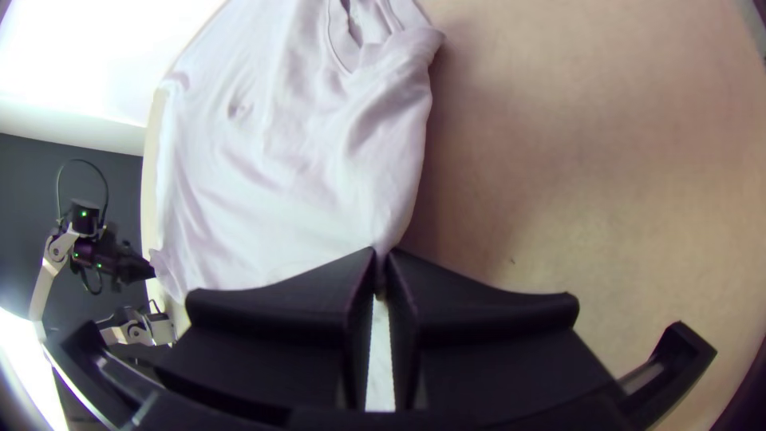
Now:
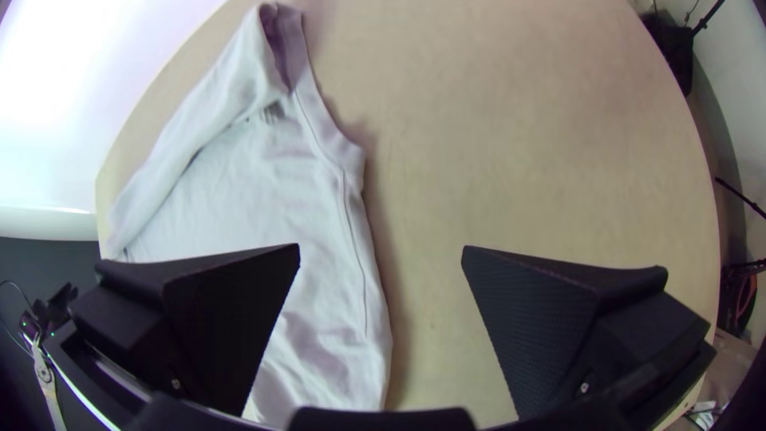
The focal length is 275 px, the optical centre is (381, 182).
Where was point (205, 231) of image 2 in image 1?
[255, 120]
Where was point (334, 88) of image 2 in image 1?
out of view
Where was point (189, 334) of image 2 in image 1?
on the gripper
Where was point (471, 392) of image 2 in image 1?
hidden
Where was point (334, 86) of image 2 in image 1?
out of view
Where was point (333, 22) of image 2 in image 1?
out of view
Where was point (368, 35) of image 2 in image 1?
out of view
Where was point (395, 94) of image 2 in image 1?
out of view
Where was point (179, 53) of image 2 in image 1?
out of view
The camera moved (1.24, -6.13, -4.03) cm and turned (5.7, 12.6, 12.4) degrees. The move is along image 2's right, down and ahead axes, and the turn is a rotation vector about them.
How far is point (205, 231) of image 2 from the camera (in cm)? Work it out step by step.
In image 1: (255, 120)
Lens distortion: too large to triangulate
Depth by eye ≈ 26.3 cm
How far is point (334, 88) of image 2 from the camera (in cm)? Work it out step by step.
In image 1: out of view, so can't triangulate
Depth by eye ≈ 22.3 cm
